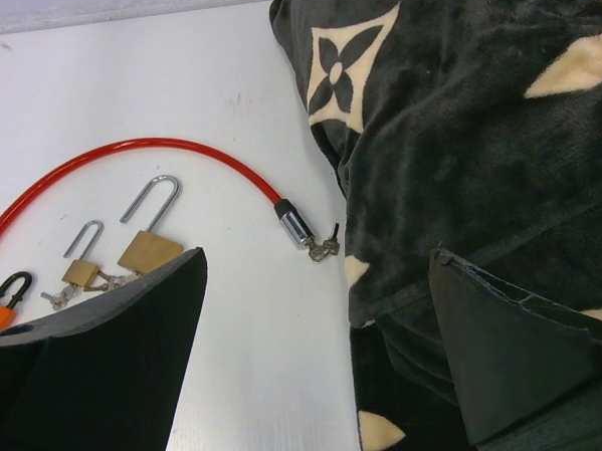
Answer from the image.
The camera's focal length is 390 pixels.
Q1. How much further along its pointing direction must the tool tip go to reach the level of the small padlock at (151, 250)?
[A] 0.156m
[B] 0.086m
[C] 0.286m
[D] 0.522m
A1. A

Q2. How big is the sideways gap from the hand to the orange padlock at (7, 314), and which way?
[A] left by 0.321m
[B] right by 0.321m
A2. A

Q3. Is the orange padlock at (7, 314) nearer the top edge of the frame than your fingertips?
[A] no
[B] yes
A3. A

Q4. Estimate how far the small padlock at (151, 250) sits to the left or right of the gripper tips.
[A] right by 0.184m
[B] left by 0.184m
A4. B

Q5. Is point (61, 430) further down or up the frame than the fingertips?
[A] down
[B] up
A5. A

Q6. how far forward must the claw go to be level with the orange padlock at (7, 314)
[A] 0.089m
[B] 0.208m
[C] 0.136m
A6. A

